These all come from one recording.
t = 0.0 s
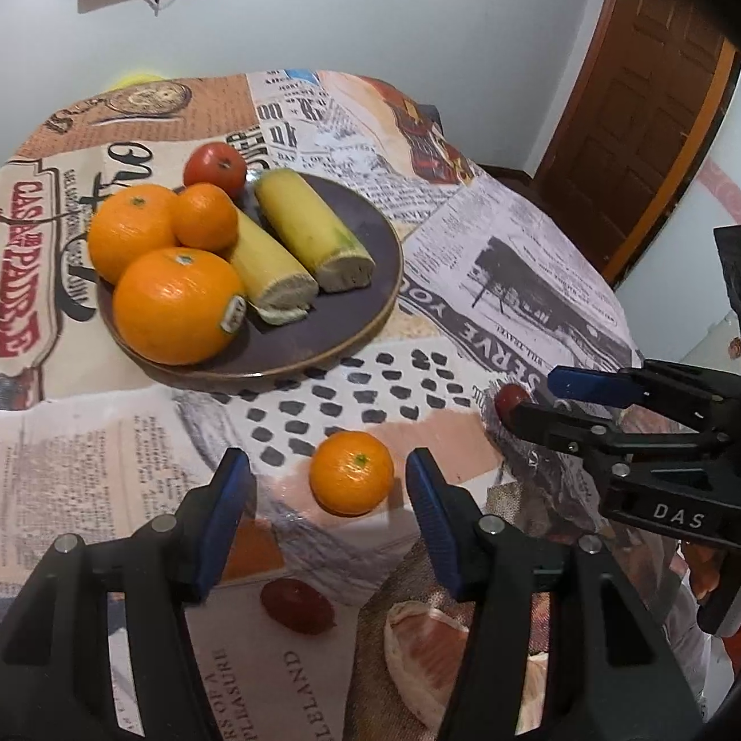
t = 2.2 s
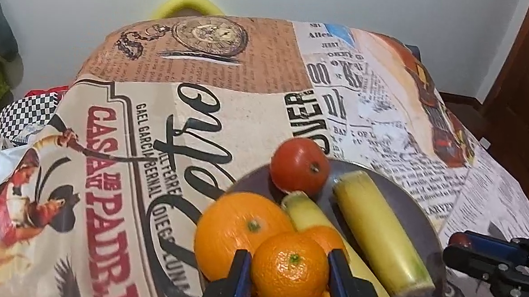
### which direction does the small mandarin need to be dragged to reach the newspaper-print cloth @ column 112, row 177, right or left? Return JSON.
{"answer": "left"}

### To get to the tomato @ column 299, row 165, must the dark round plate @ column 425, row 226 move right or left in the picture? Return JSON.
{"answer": "left"}

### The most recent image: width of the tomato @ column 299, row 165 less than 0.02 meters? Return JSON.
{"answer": false}

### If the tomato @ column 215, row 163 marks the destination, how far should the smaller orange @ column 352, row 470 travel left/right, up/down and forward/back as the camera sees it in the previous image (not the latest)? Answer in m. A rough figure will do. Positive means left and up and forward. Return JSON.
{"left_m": 0.09, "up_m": 0.18, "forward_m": 0.08}

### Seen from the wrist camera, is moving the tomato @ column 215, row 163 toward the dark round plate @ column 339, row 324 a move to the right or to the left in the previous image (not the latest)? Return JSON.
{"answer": "right"}

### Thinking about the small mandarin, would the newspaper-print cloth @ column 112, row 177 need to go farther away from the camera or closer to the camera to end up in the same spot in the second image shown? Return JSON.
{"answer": "closer"}

